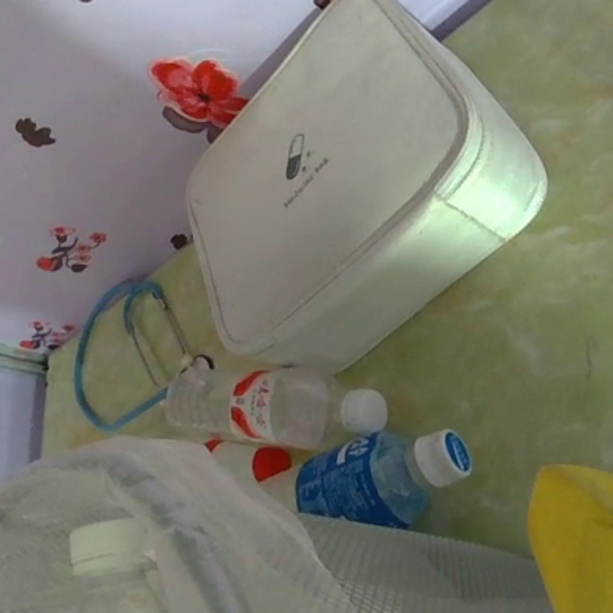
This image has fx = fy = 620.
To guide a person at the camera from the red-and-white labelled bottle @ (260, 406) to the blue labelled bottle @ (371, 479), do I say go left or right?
Right.

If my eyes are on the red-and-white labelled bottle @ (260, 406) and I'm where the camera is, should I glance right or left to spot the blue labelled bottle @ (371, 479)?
Right.

